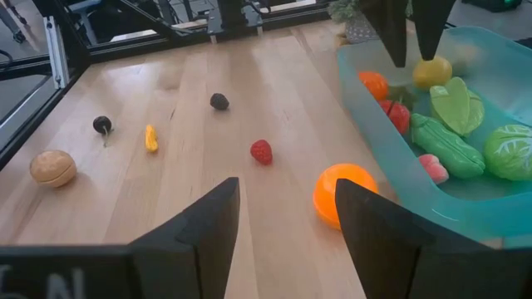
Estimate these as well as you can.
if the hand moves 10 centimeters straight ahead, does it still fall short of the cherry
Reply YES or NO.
YES
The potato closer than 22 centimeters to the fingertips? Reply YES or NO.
NO
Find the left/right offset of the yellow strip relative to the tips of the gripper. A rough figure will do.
17 centimeters left
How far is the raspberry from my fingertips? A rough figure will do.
19 centimeters
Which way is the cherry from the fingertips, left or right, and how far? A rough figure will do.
25 centimeters left
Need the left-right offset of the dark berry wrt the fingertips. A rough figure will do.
8 centimeters left
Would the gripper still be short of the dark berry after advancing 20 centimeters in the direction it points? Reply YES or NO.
YES
